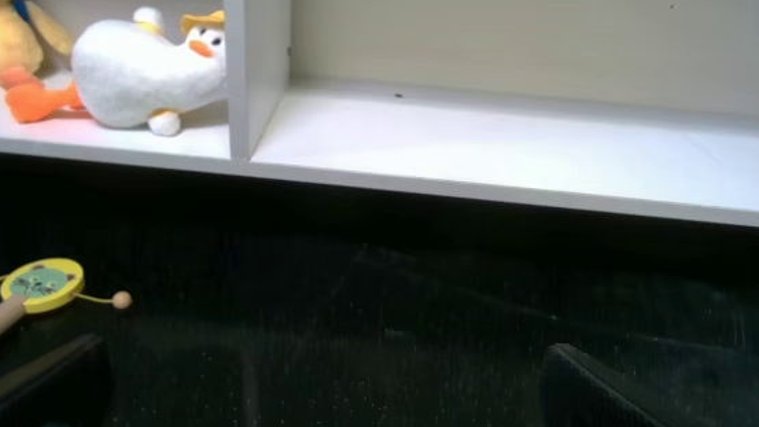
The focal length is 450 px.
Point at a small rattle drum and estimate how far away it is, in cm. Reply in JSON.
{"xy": [43, 286], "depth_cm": 30.5}
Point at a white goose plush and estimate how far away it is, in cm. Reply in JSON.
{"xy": [146, 80], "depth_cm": 32.1}
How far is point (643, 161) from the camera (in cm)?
35.3
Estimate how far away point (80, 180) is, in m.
0.449
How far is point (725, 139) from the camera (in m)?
0.405
